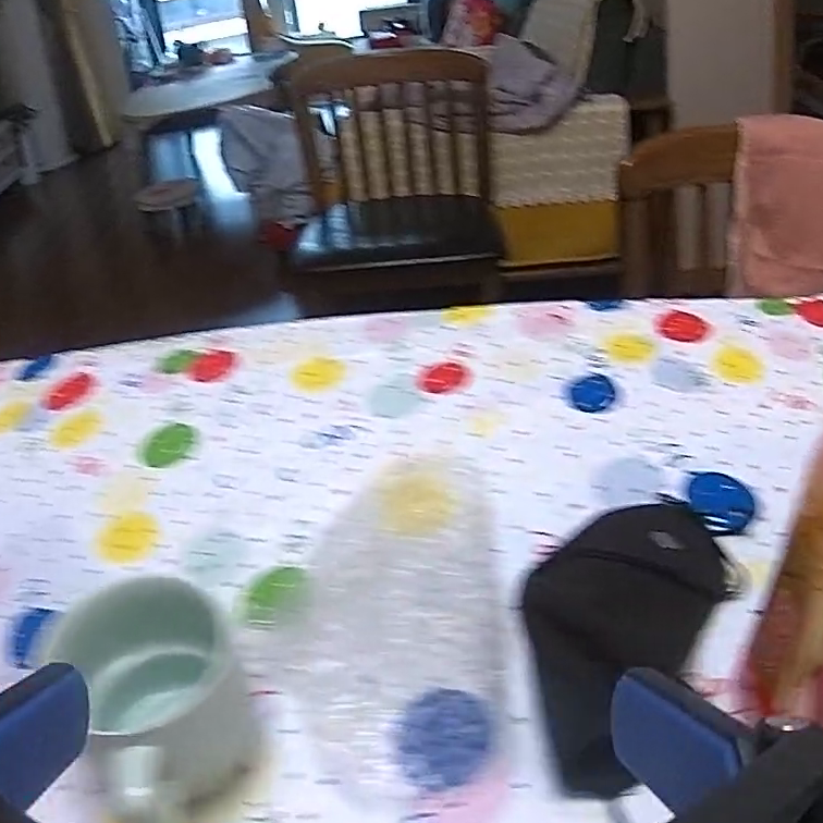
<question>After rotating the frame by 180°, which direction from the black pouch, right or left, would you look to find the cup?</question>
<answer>right</answer>
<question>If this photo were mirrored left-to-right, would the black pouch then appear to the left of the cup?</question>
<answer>yes</answer>
